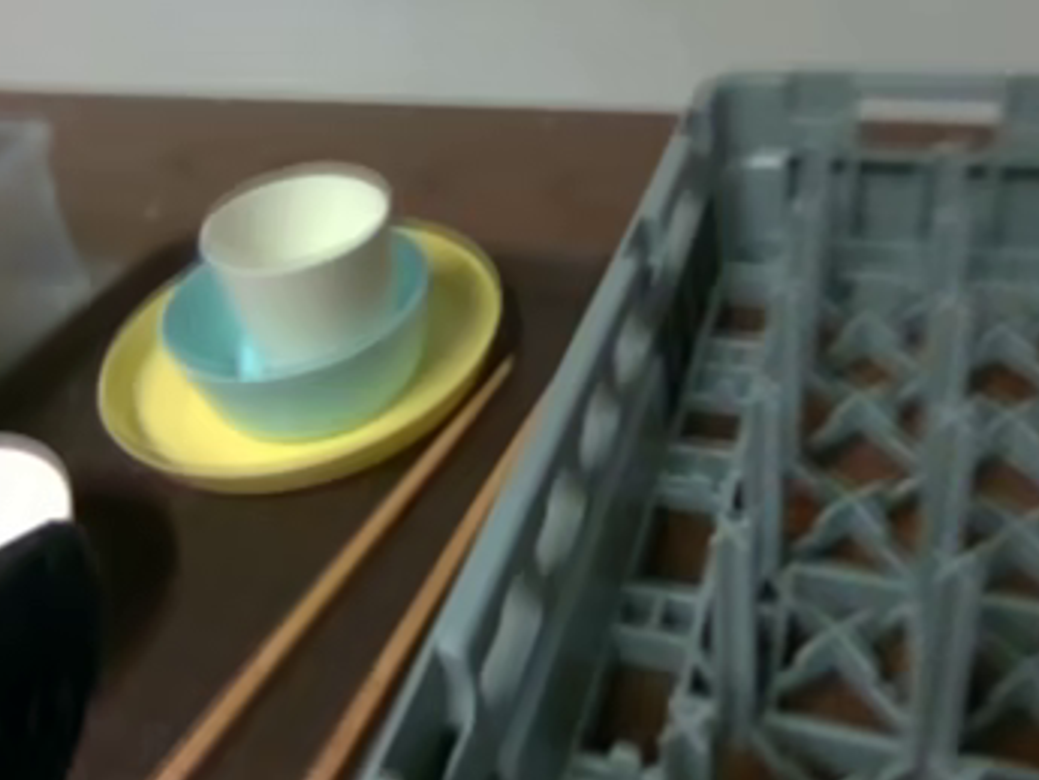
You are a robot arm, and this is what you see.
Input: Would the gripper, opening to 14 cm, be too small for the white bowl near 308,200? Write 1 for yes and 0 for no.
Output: 0
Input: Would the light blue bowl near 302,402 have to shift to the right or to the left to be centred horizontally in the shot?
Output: Right.
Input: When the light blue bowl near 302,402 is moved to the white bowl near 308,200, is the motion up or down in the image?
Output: Up.
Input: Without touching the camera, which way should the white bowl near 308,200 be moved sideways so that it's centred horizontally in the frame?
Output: Right.
